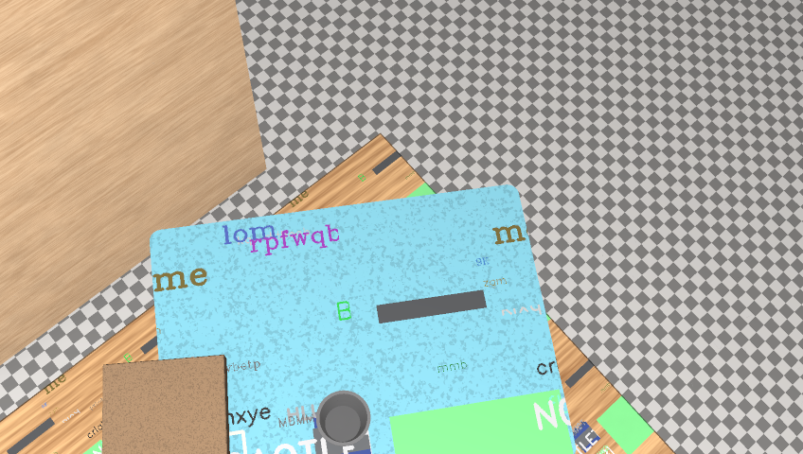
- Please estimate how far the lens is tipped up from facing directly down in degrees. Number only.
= 19
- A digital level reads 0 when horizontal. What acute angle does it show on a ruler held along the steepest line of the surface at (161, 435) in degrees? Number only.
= 0
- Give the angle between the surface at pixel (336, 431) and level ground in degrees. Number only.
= 0
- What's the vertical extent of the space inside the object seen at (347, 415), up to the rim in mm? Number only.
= 53
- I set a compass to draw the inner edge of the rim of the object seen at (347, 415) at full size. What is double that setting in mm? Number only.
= 44
